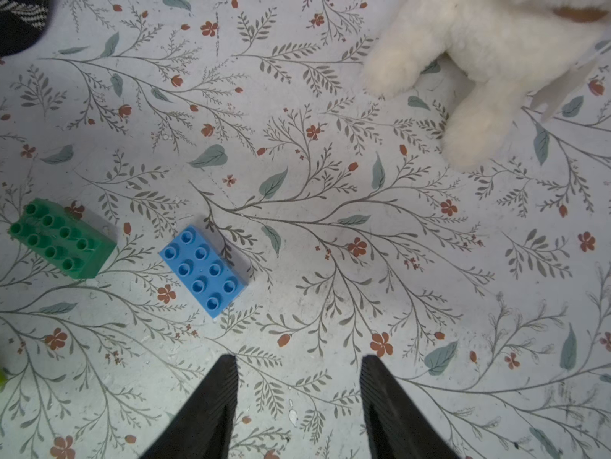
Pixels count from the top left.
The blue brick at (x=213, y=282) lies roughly 4.8 inches from the fingertips.
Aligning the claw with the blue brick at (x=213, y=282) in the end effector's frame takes 2.6 inches to the left and 1.5 inches down.
